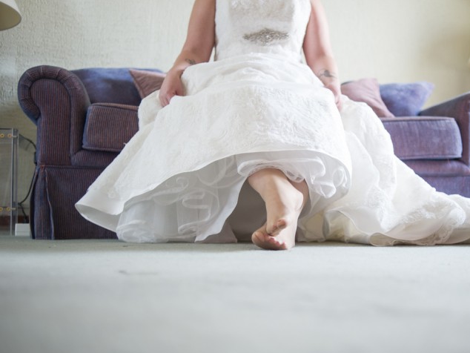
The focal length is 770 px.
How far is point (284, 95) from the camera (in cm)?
215.1
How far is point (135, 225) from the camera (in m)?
2.278
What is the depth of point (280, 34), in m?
2.576
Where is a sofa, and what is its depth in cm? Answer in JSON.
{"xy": [110, 121], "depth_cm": 273.4}
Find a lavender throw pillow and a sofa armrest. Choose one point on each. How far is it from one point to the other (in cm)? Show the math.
Lavender throw pillow: at (405, 97), depth: about 349.2 cm
Sofa armrest: at (54, 111), depth: about 271.6 cm
Gap across the image: about 137.2 cm
Depth gap = 349.2 - 271.6 = 77.6 cm
Straight-line distance = sqrt(gap across the image^2 + depth gap^2) = sqrt(137.2^2 + 77.6^2) = 157.6 cm
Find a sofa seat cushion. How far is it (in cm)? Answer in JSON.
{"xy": [425, 137], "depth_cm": 299.4}
